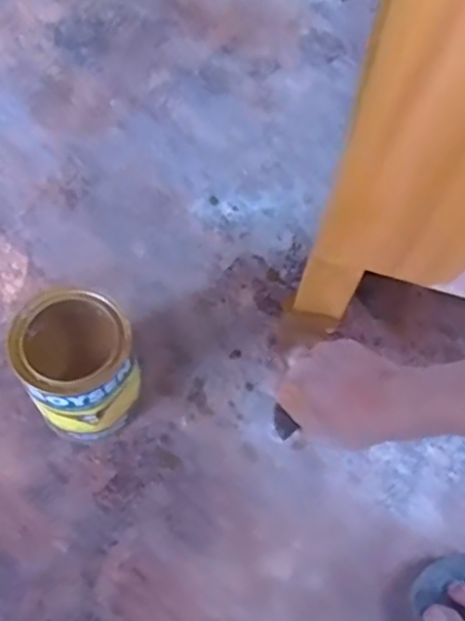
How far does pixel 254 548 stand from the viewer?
0.632 metres

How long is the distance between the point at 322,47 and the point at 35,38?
1.360ft

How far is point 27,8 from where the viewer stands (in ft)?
3.206

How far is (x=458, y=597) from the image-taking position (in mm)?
588

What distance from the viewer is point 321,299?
69.4 centimetres

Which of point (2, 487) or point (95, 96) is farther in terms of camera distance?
point (95, 96)

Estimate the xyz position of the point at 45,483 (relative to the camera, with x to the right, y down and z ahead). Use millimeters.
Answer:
(-186, 172, 643)

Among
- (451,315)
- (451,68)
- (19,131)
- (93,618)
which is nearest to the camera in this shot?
(451,68)

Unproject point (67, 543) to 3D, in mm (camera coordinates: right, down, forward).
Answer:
(-157, 222, 614)

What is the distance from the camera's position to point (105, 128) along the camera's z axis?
87.2cm

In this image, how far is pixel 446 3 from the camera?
38.7 centimetres

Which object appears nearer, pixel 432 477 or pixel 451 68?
pixel 451 68

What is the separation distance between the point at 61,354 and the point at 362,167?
0.318 metres

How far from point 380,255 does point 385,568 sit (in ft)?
0.985

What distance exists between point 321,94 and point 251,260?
0.296 m

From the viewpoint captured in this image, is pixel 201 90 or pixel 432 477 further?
pixel 201 90

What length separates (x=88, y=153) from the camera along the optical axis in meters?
0.845

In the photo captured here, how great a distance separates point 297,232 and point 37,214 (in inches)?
12.37

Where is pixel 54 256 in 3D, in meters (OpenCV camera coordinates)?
(-0.208, -0.062, 0.764)

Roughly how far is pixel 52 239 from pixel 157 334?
17.7cm

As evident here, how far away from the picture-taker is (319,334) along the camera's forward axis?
736 mm

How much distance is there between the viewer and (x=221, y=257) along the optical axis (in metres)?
0.782

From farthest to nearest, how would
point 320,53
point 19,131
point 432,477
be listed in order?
point 320,53 → point 19,131 → point 432,477
